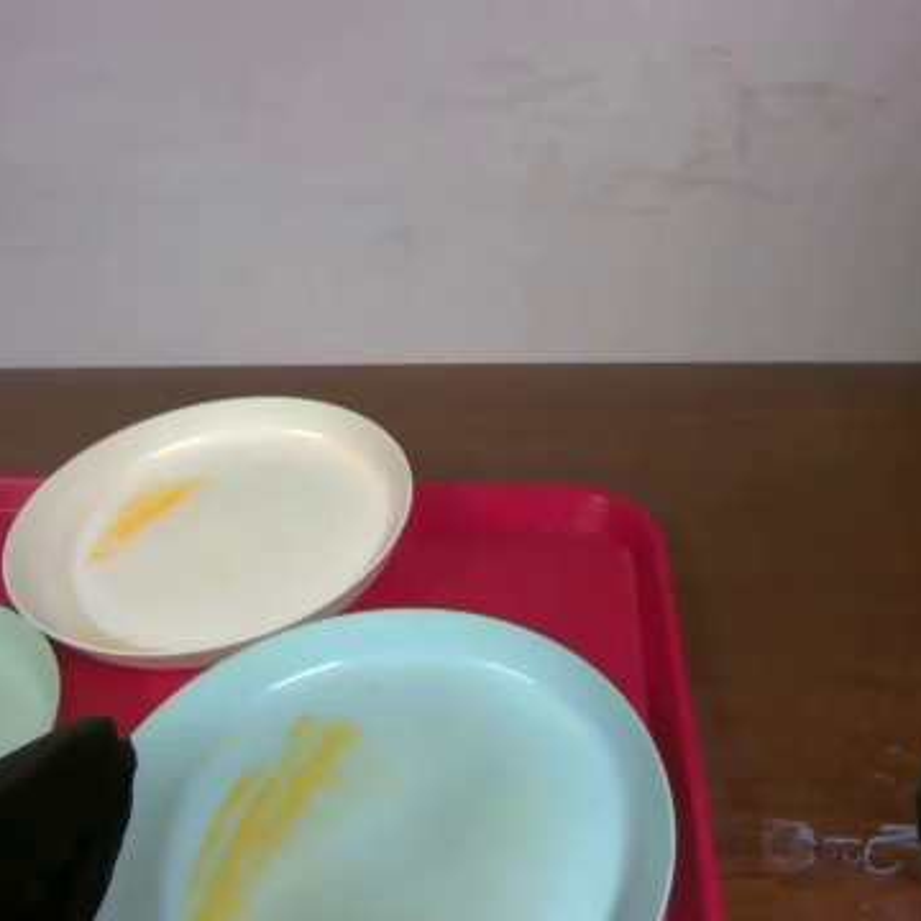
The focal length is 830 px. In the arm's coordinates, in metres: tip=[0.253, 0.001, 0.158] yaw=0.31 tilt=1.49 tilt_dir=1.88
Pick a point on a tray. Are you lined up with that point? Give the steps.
Tray: pixel (566, 576)
Where the gripper would land, going straight down: below the image
Error right in the image ≈ 0.017 m
Error up in the image ≈ 0.251 m
Image right, in the arm's axes = (cos(yaw), sin(yaw)) = (cos(0.31), sin(0.31)) = (0.952, 0.305)
Image up, in the arm's axes = (-sin(yaw), cos(yaw)) = (-0.305, 0.952)
Move = error right · image right + error up · image up = 0.017 · (0.952, 0.305) + 0.251 · (-0.305, 0.952) = (-0.060, 0.244) m
Goal = tip + move = (0.253, 0.001) + (-0.060, 0.244) = (0.193, 0.245) m
Distance to move = √((-0.060)² + 0.244²) = 0.251 m
Lined up (within 0.02 m)? 0.251 ≥ 0.02, so no
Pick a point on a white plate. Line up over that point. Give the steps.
White plate: pixel (208, 525)
Where the gripper would land, going straight down: below the image
Error right in the image ≈ -0.159 m
Error up in the image ≈ 0.276 m
Image right, in the arm's axes = (cos(yaw), sin(yaw)) = (cos(0.31), sin(0.31)) = (0.952, 0.305)
Image up, in the arm's axes = (-sin(yaw), cos(yaw)) = (-0.305, 0.952)
Move = error right · image right + error up · image up = -0.159 · (0.952, 0.305) + 0.276 · (-0.305, 0.952) = (-0.236, 0.214) m
Goal = tip + move = (0.253, 0.001) + (-0.236, 0.214) = (0.017, 0.215) m
Distance to move = √((-0.236)² + 0.214²) = 0.319 m
Lined up before the move (within 0.02 m)? 0.319 ≥ 0.02, so no
